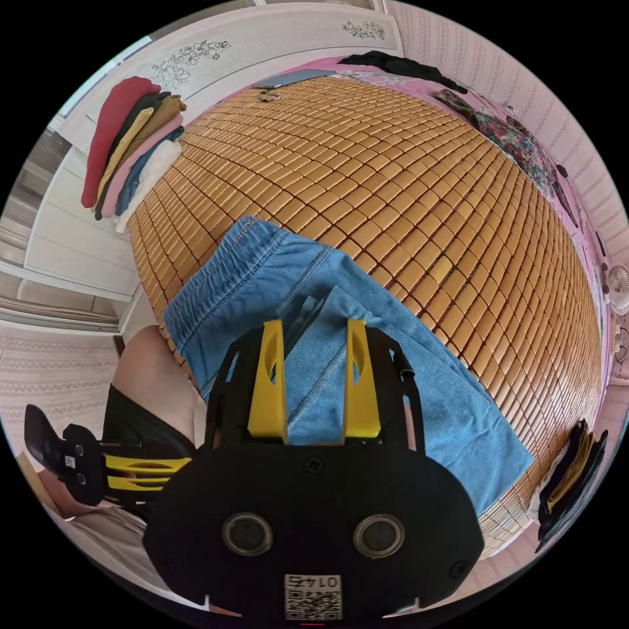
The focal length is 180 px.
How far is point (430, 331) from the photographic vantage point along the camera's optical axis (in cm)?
16.1

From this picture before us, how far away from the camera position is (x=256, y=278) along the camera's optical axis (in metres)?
0.179

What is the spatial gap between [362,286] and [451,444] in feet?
0.657

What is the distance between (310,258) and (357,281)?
5.1cm

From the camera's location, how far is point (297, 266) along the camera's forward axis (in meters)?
0.177

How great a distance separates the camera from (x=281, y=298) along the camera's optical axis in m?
0.177

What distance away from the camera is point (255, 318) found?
0.579 feet

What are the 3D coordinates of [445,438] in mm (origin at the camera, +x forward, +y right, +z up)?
(138, 136, -123)

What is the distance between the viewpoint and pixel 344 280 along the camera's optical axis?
174mm

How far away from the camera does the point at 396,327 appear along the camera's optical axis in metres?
0.162

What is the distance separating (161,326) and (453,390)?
0.398 m

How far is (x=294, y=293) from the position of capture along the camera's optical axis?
0.579 ft

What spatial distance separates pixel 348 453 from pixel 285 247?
6.97 inches

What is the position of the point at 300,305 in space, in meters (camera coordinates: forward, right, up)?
(0.175, -0.015, 0.015)

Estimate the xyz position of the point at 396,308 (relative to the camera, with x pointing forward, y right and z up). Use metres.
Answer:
(0.166, 0.078, 0.012)

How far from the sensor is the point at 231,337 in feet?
0.577

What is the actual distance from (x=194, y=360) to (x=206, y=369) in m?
0.018
